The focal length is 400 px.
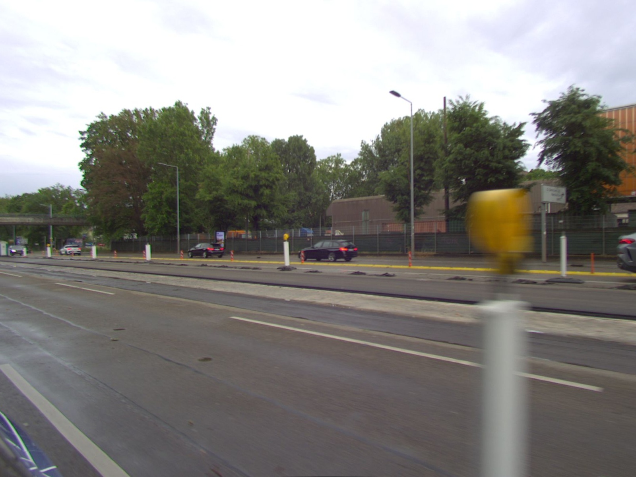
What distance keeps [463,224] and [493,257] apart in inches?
173

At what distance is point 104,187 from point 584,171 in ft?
196

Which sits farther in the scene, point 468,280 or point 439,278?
point 439,278

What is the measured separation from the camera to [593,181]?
21639 mm

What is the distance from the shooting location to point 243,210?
42272 mm

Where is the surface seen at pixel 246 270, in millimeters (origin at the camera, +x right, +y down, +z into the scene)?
(-2764, 1223, 15540)

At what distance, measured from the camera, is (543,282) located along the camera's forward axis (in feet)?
29.7

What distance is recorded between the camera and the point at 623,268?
10.5m

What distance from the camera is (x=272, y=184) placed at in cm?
4003

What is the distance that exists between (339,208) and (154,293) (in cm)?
5159

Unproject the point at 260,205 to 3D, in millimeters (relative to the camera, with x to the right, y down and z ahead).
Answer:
(-5870, -3333, 41128)

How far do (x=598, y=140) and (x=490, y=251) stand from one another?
848cm

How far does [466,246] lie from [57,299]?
23445mm

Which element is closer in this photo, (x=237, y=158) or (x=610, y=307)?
(x=610, y=307)

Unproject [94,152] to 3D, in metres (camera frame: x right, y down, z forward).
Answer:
(-31.92, -11.99, 57.84)

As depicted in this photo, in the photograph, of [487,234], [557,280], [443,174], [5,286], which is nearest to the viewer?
[557,280]

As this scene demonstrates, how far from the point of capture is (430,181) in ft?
103

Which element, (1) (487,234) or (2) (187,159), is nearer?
(1) (487,234)

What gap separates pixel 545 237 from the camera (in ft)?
66.7

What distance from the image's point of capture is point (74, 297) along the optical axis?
383 inches

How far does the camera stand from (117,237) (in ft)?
204

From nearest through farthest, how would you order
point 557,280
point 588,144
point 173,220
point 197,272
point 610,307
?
point 610,307 → point 557,280 → point 197,272 → point 588,144 → point 173,220

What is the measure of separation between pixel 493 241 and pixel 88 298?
23077 mm
